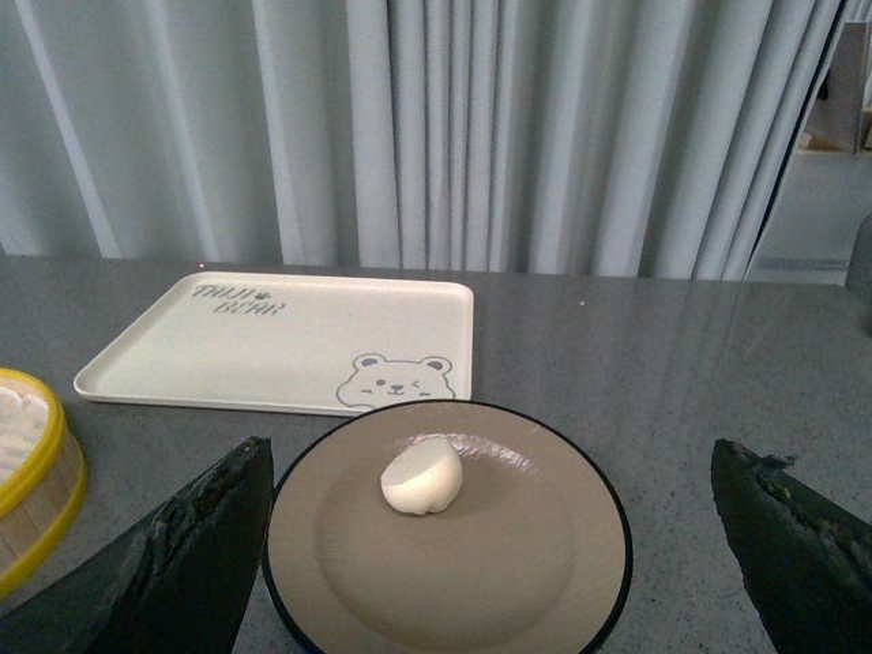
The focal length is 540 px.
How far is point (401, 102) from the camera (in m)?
0.63
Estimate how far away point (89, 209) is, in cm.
72.7
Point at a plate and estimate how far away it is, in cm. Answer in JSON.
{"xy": [522, 566], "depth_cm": 34.2}
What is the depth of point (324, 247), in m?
0.76
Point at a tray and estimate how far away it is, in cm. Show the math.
Pixel: (294, 344)
Opposite edges: (118, 336), (471, 352)
Size in pixels = sqrt((471 - 118)^2 + (352 - 336)^2) = 353 px
Physical size ≈ 37.5 cm
Distance from the camera = focal length * physical size / size in pixels = 540 * 37.5 / 353 = 57.4 cm
